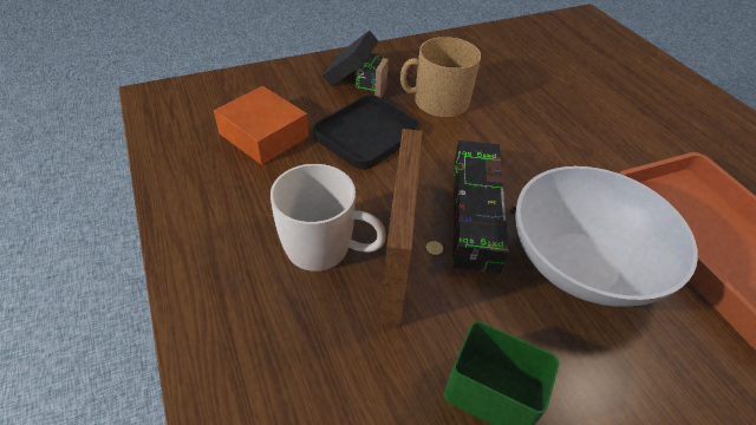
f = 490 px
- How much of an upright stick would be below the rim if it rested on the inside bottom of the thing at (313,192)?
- 9.4 centimeters.
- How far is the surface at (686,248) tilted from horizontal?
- 76°.
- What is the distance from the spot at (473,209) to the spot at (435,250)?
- 7.0 centimeters.
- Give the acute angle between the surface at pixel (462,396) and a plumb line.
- 0°.
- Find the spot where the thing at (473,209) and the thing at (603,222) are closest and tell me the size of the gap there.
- 1.3 centimeters.
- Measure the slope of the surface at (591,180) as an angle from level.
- 72°.
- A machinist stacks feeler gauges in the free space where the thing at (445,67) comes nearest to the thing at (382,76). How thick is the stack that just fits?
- 2.9 centimeters.
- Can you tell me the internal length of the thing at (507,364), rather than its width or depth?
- 8.3 centimeters.
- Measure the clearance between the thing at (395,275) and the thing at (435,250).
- 2.3 centimeters.
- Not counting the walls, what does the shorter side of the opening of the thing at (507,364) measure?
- 5.8 centimeters.
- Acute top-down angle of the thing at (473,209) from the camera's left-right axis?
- 84°.
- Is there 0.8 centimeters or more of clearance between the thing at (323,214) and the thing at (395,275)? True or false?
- False.
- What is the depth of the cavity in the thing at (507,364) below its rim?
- 6.3 centimeters.
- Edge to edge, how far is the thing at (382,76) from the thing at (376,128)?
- 0.9 centimeters.
